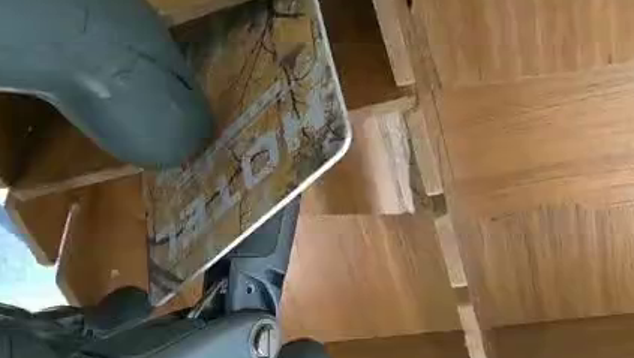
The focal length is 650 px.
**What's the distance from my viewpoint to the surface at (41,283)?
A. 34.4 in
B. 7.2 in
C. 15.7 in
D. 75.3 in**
D

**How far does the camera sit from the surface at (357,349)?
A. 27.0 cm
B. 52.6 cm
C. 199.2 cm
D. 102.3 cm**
A

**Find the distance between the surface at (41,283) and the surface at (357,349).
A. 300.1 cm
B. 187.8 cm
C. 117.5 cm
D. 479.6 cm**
B

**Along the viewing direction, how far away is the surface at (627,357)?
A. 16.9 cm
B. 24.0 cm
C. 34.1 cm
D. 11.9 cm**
B

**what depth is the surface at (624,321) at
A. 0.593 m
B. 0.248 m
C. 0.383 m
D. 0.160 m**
B

